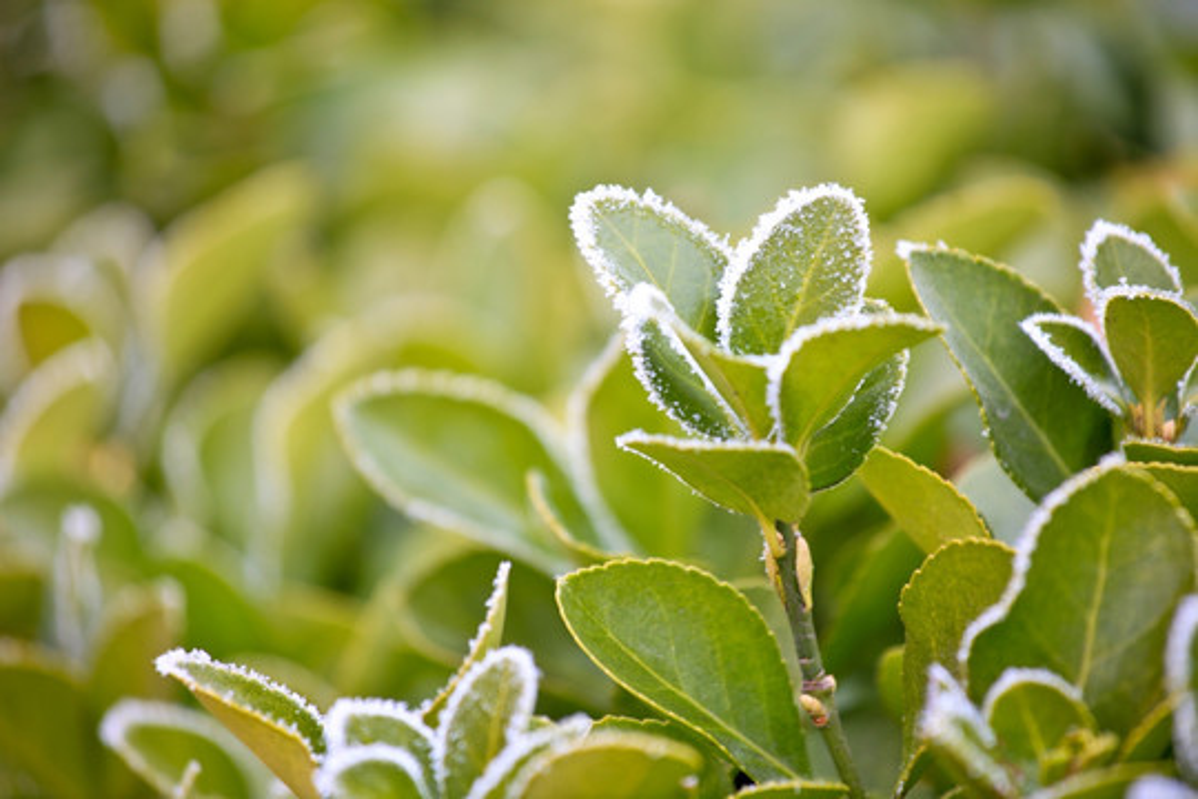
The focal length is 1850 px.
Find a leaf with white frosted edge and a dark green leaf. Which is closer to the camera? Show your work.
Leaf with white frosted edge: pixel (1092, 593), depth ≈ 26.6 cm
Dark green leaf: pixel (1010, 367), depth ≈ 30.4 cm
Depths: 26.6 < 30.4
Closer to the camera: leaf with white frosted edge
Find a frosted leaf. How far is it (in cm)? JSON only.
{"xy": [795, 269], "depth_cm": 28.1}
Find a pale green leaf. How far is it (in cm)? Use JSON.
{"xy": [462, 458], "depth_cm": 37.9}
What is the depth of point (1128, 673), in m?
0.27
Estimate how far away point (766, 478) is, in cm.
27.0
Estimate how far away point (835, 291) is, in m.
0.28
